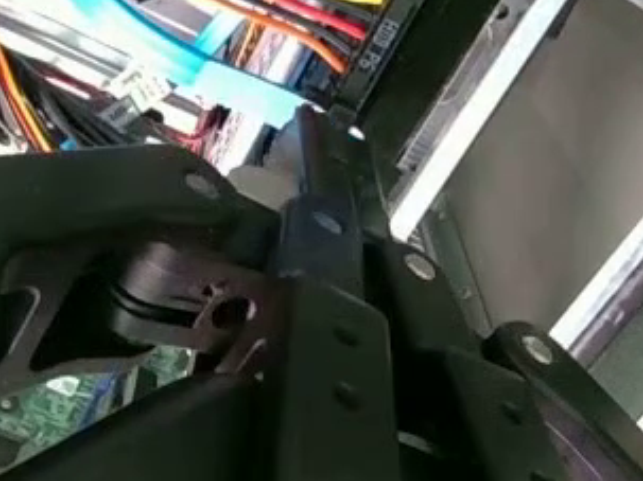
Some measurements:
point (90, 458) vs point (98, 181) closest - Point (90, 458)
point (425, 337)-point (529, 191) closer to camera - Point (425, 337)
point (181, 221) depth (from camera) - 104 mm
